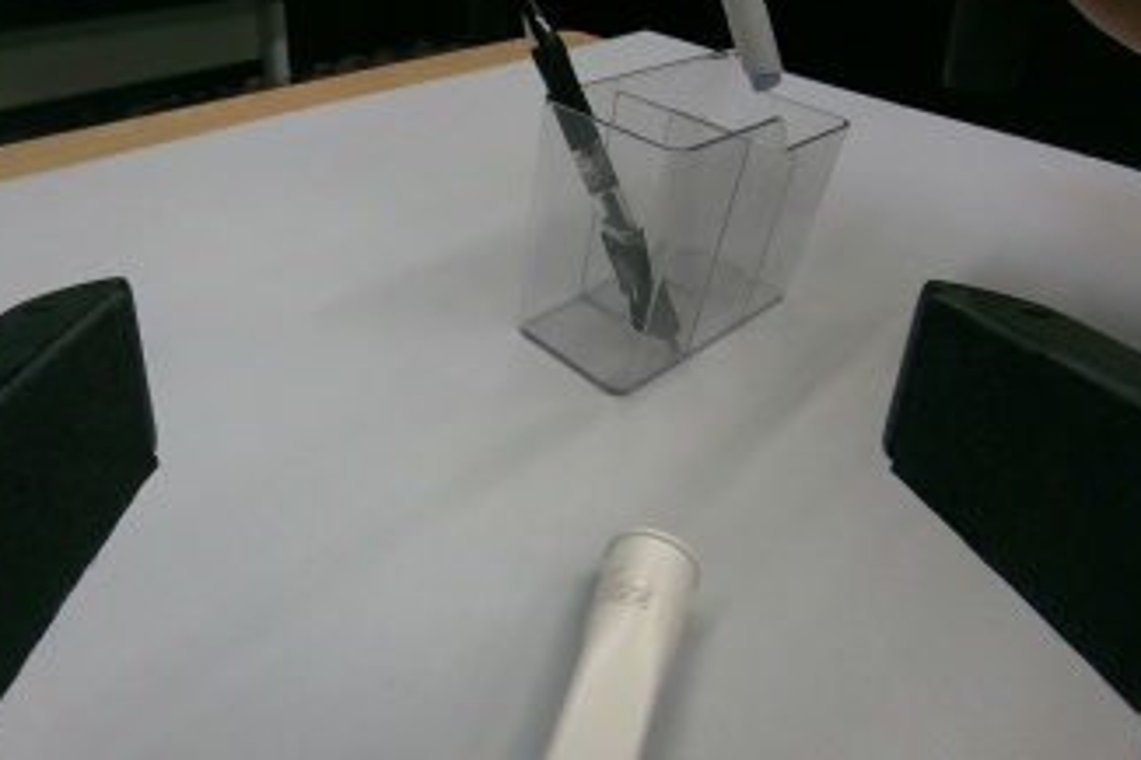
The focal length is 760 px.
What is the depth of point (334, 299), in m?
0.342
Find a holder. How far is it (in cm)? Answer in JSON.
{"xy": [701, 253], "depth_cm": 27.9}
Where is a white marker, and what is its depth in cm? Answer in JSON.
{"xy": [621, 646], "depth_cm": 18.6}
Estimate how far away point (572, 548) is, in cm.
23.8
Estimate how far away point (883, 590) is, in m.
0.231
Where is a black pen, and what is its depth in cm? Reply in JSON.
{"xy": [596, 190], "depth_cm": 26.4}
